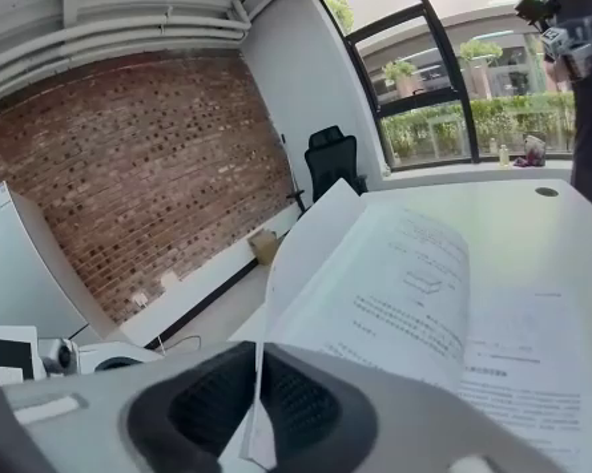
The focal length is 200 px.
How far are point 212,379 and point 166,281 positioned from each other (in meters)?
1.823

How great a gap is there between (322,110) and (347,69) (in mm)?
504

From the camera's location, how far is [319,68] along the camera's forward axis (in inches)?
70.34

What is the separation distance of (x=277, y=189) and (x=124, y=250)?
5.926 feet

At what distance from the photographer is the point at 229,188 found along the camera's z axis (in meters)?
1.977

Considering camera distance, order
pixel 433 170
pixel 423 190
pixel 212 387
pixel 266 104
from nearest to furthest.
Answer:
pixel 212 387
pixel 423 190
pixel 433 170
pixel 266 104

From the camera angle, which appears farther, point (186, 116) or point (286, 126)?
point (286, 126)

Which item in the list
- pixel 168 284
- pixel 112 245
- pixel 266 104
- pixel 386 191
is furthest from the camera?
pixel 266 104

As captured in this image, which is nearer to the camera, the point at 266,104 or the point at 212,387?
the point at 212,387

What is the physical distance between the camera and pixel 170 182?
1.527 metres

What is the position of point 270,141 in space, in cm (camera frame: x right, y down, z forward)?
(-28.9, -119.8, 238.8)

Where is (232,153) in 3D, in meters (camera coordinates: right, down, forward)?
(-0.659, -0.900, 1.989)

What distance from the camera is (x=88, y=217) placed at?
40.49 inches

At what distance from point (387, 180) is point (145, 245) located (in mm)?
2391

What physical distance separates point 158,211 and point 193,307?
3.107ft

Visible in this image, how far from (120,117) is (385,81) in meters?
2.534

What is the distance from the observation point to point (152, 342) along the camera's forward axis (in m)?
1.347

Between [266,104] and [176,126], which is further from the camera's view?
[266,104]

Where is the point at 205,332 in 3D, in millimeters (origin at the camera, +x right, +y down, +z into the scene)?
(-717, 794, 1422)

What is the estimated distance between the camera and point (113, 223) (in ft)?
3.869

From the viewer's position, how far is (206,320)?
1.557 metres

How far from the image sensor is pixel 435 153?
74.21 inches

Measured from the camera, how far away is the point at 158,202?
1.455 m
